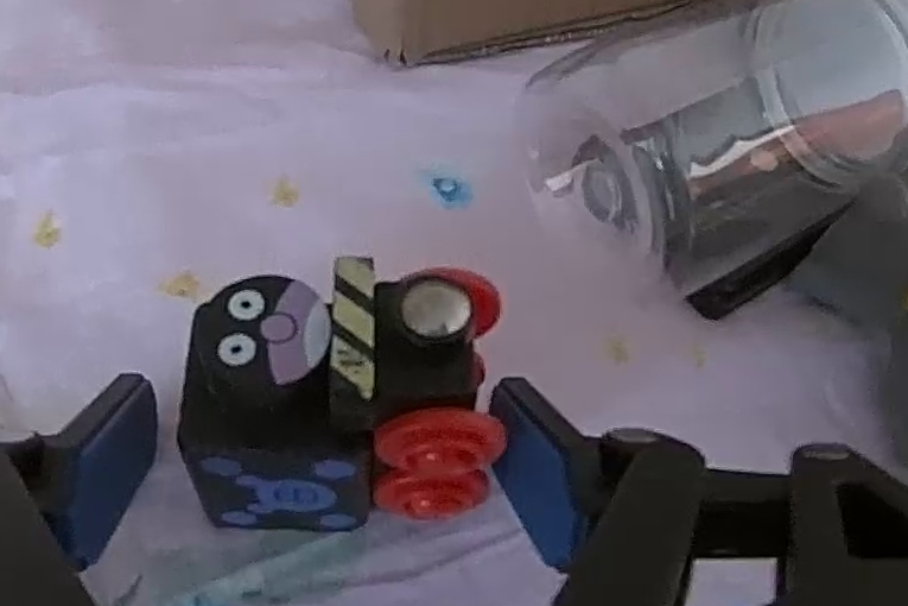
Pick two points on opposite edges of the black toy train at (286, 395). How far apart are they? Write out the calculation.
Real size ≈ 4.3 cm
Edges: (182, 400), (479, 387)
Size in pixels = √((479 - 182)² + (400 - 387)²) = 297 px
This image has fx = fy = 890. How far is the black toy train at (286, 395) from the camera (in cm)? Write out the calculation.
Depth = focal length · real size / size in pixels = 890 · 4.3 / 297 = 12.9 cm
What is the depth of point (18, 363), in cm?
17.0
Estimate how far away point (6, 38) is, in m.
0.233
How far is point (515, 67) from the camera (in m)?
0.232
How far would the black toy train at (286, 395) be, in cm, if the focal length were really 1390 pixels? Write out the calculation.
Depth = focal length · real size / size in pixels = 1390 · 4.3 / 297 = 20.1 cm
